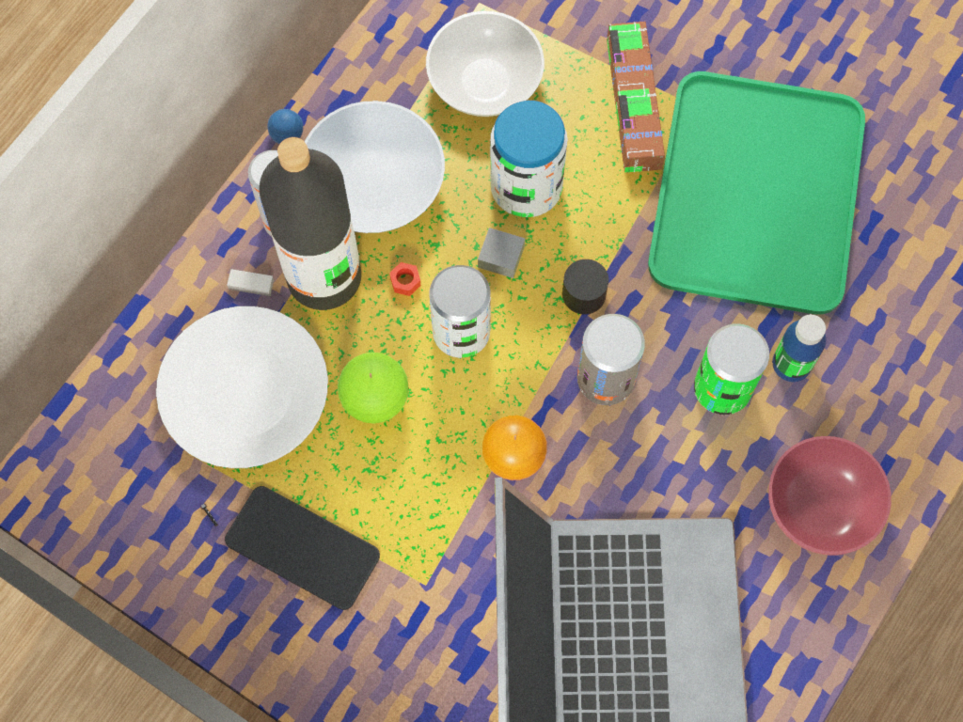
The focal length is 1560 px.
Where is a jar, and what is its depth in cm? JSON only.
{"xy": [528, 158], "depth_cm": 171.9}
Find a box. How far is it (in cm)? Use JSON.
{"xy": [635, 97], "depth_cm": 185.9}
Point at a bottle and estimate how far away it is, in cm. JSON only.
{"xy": [311, 225], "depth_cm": 159.2}
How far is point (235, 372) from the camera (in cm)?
177.8
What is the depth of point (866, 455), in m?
1.70
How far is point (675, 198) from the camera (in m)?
1.85
